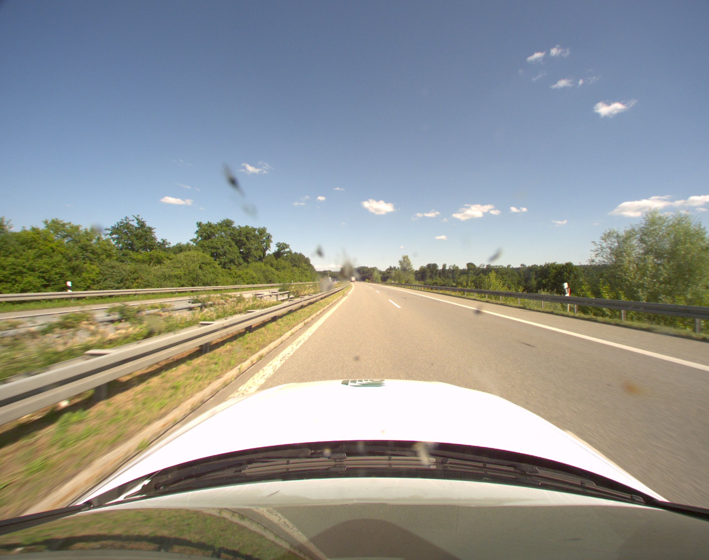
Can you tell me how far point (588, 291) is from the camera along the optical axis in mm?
14111

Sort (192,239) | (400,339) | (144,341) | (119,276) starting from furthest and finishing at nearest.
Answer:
(192,239) > (119,276) > (400,339) > (144,341)

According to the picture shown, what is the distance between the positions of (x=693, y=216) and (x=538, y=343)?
16548 mm

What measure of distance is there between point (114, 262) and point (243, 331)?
20.5m

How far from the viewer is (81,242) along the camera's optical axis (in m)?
18.0

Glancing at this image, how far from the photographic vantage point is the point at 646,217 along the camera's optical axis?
13.9 metres

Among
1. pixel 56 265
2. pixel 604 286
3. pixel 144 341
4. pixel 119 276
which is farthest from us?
pixel 119 276

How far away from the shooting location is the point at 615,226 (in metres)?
14.5

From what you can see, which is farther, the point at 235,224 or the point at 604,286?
the point at 235,224

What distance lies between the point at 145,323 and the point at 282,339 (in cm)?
311

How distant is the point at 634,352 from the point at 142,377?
850cm

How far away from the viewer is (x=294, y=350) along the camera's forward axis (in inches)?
228

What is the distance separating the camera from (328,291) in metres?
20.4

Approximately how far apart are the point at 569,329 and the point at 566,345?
7.99 feet

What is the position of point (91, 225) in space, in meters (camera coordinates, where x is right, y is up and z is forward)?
(-19.41, 3.79, 19.20)

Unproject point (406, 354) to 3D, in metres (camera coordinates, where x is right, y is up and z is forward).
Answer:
(0.94, -1.50, 5.32)

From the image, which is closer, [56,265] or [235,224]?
[56,265]

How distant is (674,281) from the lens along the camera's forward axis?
1247cm

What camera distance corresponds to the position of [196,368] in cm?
407

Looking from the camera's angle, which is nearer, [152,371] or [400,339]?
[152,371]

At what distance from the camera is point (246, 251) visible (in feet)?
244

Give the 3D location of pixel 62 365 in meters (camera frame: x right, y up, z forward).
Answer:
(-3.00, -0.86, 2.68)

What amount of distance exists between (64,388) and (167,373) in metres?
1.52
